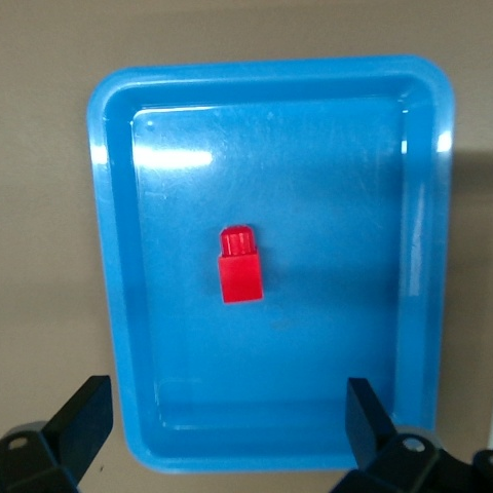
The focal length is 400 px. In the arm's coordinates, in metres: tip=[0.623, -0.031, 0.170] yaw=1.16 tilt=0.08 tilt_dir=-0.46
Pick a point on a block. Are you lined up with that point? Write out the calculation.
Block: at (239, 265)
Where the gripper would land: (241, 299)
Error right in the picture ≈ 0.000 m
Error up in the picture ≈ 0.026 m
Picture right, in the arm's axes = (cos(yaw), sin(yaw)) = (cos(1.16), sin(1.16)) = (0.399, 0.917)
Picture up, in the arm's axes = (-sin(yaw), cos(yaw)) = (-0.917, 0.399)
Move = error right · picture right + error up · picture up = 0.000 · (0.399, 0.917) + 0.026 · (-0.917, 0.399) = (-0.024, 0.010) m
New position = tip + move = (0.623, -0.031) + (-0.024, 0.010) = (0.599, -0.021) m
Length of the move = √((-0.024)² + 0.010²) = 0.026 m
Lined up (within 0.02 m)? 0.026 ≥ 0.02, so no
